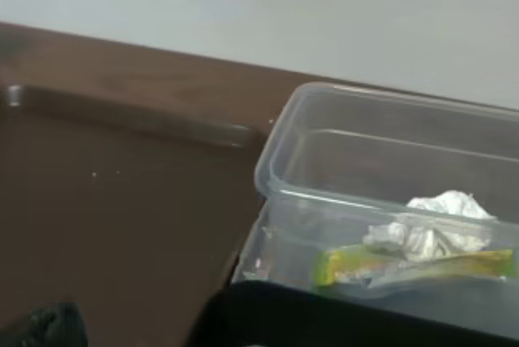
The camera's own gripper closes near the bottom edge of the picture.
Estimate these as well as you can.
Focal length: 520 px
Sideways, where's the black tray at (275, 320) compared to the fingertips in mm? 28 to the left
From the jaws, how far left or right is the brown tray at (19, 202) in mm? 221 to the left
How far is the brown tray at (19, 202) from me, looking through this camera in mm? Leave out the unit. 365
